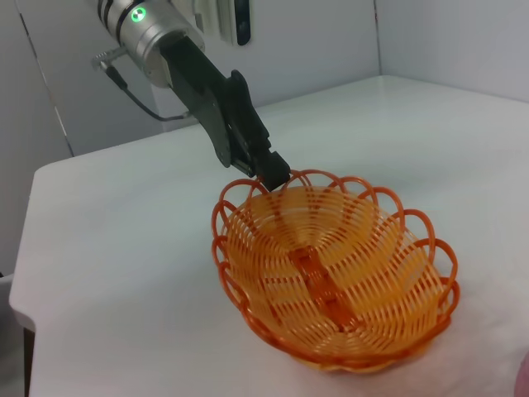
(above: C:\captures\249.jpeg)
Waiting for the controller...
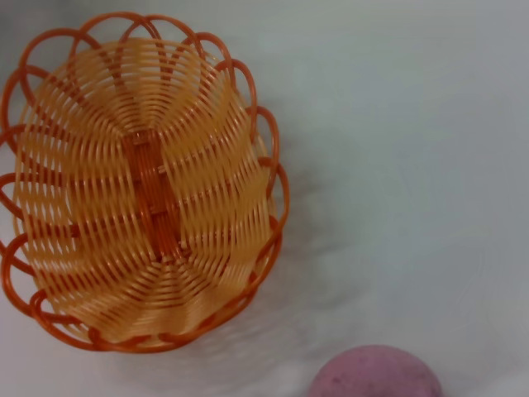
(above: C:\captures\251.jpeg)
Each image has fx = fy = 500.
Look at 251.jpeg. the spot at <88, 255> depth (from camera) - 22.6 centimeters
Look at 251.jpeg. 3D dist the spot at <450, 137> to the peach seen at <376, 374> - 13.9 centimeters
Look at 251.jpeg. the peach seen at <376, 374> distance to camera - 18.2 centimeters
